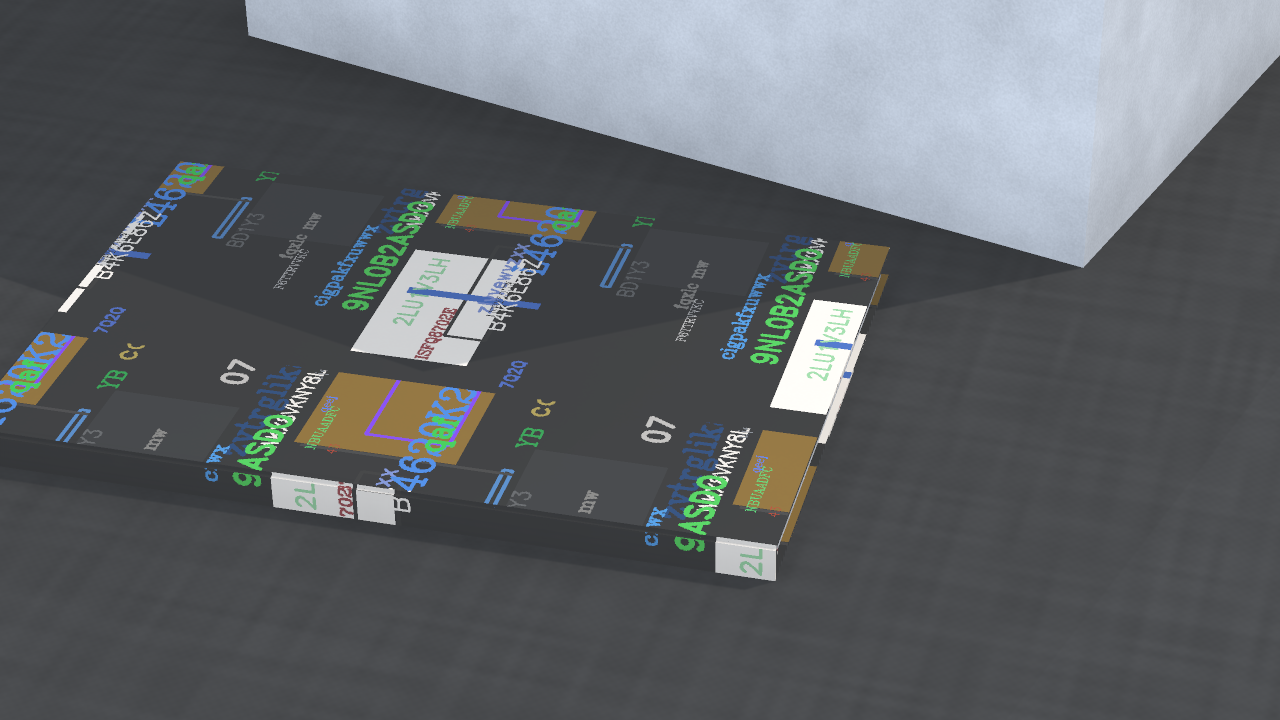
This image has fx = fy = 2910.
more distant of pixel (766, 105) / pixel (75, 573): pixel (766, 105)
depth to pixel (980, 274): 830 mm
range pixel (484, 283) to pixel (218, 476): 109 mm
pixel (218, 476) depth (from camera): 738 mm
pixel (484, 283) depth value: 810 mm
